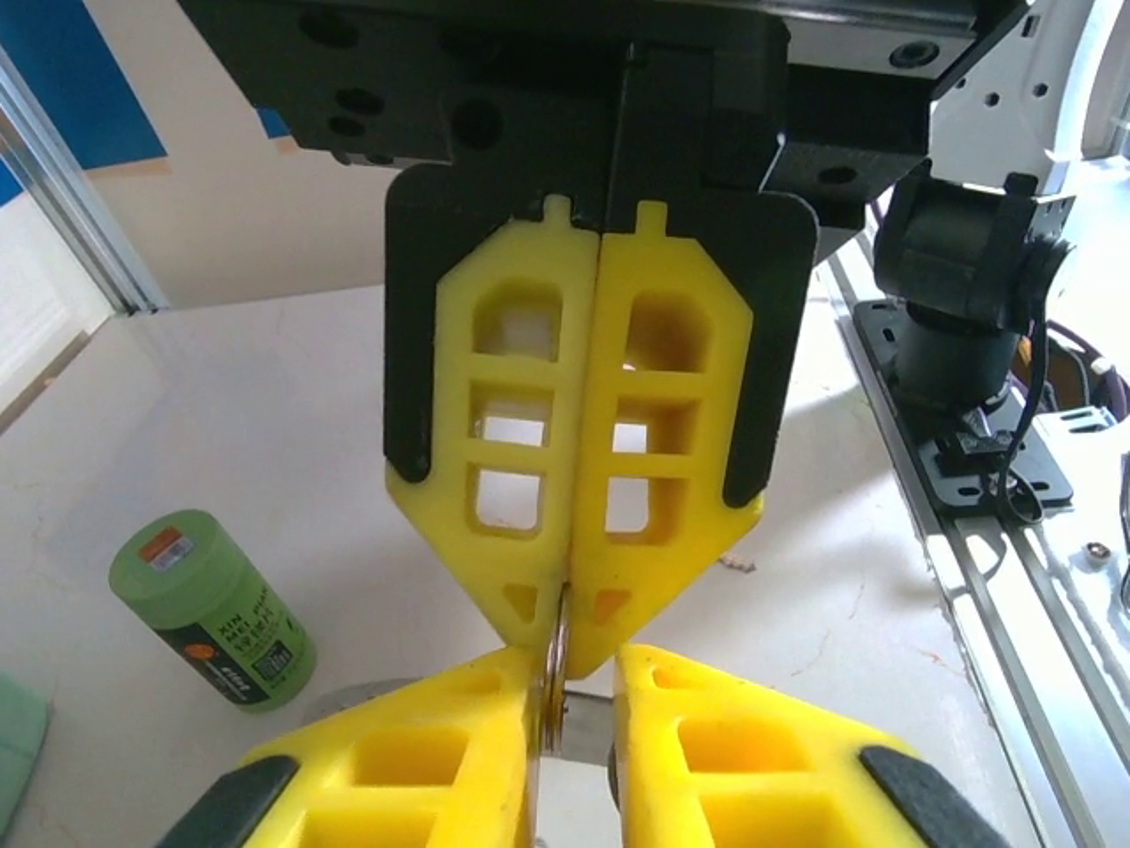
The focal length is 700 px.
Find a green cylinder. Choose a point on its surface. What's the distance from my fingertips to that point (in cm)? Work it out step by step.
Where the fingertips would meet: pixel (577, 681), depth ≈ 9.4 cm
Green cylinder: pixel (182, 575), depth ≈ 29.6 cm
Ahead = object depth − fingertip depth = 29.6 − 9.4 = 20.2 cm
Right of the fingertips ≈ -16.6 cm
Down from the fingertips ≈ 3.0 cm
Straight-line distance = √(ahead² + right² + down²) = √(20.2² + (-16.6)² + 3.0²) = 26.3 cm
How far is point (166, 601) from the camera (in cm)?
29.4
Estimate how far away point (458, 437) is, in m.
0.088
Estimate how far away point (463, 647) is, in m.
0.366
